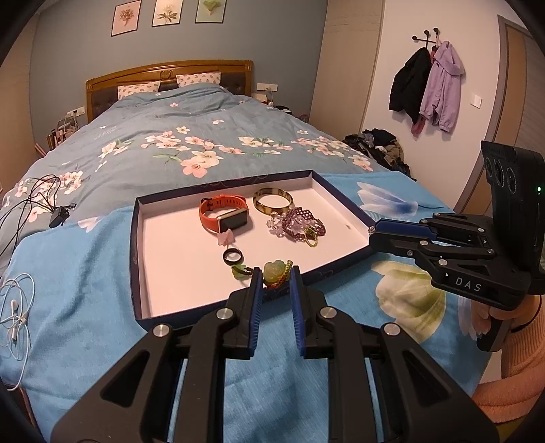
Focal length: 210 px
### Depth check: is point [282, 74] in front of point [401, 99] from the camera's point of view? Return a boolean.
False

### Tell me how much more distant point [301, 134] is than point [307, 346]. Measure in inches. A rough figure will do.
About 37 in

### Please give distance of point [282, 74] from point [163, 316]. Measure in inches. A rough figure will do.
About 102 in

